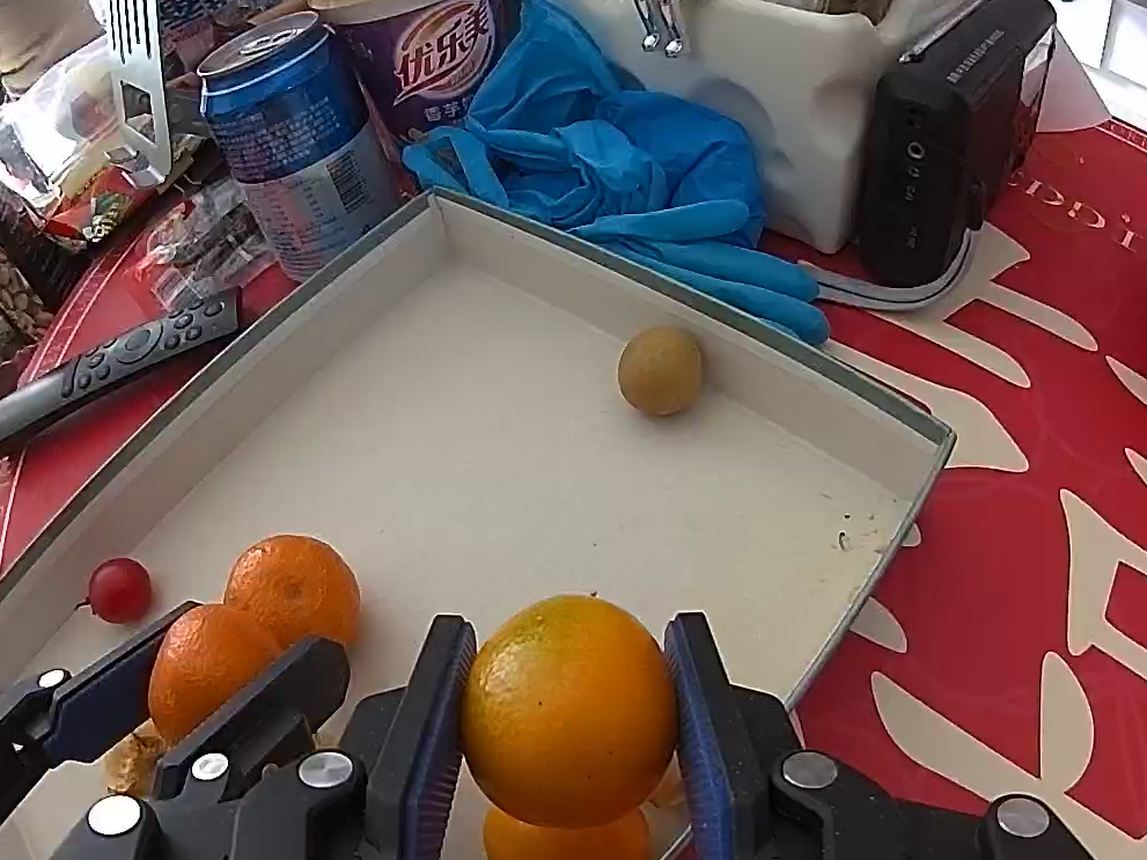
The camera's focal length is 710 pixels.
To make the larger orange at pixel column 565, row 707 bump the black radio by a sideways shove, should the shove go leftward or rightward, as the camera sees it? rightward
If you had to point to where the black radio isn't, would you point right or left of centre? left
Dragging both straight at the camera, does the black radio reach it before the larger orange at pixel column 565, row 707? no
If the camera moved only as far as the larger orange at pixel column 565, row 707 is away, would it still fall short of the black radio? yes
After mirroring the image left-to-right, which would appear higher, the black radio or the larger orange at pixel column 565, row 707? the black radio
